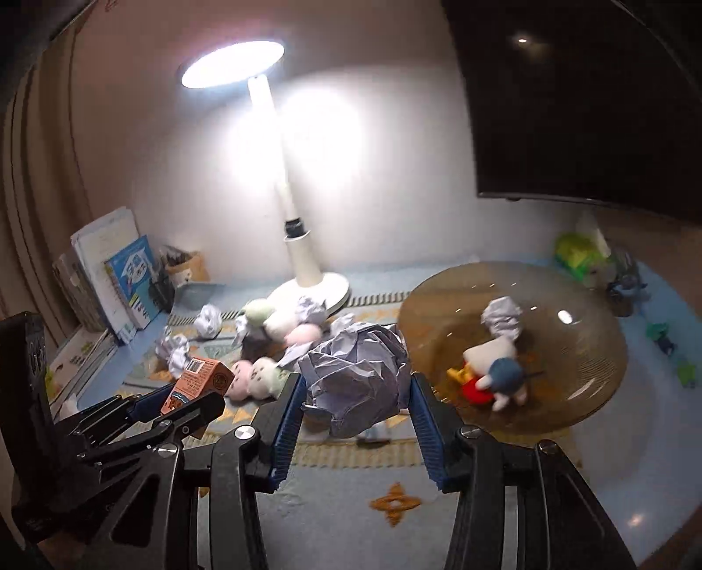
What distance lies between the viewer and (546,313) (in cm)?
30.2

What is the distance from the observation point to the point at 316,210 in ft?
1.606

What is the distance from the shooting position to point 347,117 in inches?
15.04

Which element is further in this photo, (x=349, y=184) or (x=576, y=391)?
(x=349, y=184)

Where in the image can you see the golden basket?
(606, 377)

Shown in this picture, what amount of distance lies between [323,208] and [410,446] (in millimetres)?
428

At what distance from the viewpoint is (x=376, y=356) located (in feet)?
0.385

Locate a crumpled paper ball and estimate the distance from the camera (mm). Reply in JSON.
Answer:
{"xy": [358, 377], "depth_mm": 105}

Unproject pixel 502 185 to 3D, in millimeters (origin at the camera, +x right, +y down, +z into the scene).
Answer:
(221, -187, 329)

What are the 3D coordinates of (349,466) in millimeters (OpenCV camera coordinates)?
(-5, 146, 225)

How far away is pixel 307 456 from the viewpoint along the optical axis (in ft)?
0.785

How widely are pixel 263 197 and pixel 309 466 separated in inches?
18.68

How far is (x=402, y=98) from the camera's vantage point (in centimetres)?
35.2

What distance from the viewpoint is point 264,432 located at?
7.7cm

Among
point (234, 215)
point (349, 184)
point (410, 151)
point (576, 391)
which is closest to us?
point (576, 391)

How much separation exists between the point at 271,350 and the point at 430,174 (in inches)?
15.87

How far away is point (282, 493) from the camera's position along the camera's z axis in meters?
0.206

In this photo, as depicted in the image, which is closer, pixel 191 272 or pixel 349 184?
pixel 349 184

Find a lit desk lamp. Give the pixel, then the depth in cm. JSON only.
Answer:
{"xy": [303, 259], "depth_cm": 47.0}

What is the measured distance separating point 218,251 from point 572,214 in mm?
795
